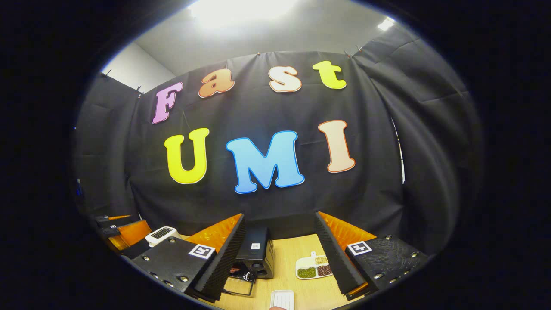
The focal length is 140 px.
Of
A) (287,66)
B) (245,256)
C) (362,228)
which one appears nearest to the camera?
(245,256)

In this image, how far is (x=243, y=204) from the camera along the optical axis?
2.114 ft

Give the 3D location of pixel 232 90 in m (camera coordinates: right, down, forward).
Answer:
(-0.244, -0.425, 0.654)

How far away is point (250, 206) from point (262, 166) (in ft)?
0.773

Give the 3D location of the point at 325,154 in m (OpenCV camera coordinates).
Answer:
(0.245, -0.020, 0.663)

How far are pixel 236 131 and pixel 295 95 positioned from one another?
15.25 inches

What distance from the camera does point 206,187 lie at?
2.066ft

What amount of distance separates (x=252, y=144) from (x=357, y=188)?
0.610 m

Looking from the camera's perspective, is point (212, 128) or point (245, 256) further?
point (212, 128)

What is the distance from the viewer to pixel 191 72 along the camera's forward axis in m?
0.640

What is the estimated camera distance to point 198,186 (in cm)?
62.4

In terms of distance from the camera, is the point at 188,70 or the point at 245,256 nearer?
the point at 245,256

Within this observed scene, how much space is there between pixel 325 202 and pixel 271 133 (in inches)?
18.99

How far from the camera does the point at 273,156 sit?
66.3cm

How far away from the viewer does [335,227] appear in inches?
4.19

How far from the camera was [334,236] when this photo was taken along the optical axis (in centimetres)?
8.8

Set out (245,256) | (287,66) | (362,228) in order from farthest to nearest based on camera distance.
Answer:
(287,66)
(362,228)
(245,256)

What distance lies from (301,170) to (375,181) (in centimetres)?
42.2

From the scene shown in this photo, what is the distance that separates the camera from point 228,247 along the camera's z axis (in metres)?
0.080

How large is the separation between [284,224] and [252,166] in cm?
37.6

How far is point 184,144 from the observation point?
620 mm

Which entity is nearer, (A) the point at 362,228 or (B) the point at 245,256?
(B) the point at 245,256

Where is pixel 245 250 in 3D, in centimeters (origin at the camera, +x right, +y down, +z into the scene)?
(-10.5, 35.5, 35.7)
